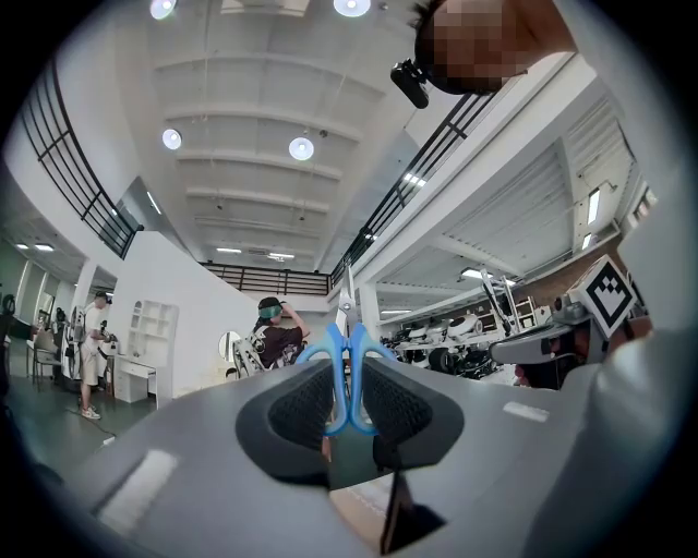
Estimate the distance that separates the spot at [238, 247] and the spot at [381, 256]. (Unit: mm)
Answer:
7319 mm
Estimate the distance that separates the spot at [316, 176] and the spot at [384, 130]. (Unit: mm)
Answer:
2804 mm
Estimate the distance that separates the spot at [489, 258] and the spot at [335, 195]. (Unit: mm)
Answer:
5033 mm
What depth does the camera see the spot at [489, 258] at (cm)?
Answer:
282.8 cm
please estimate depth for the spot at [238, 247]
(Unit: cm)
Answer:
691.2 cm
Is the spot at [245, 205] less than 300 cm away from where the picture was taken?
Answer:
no
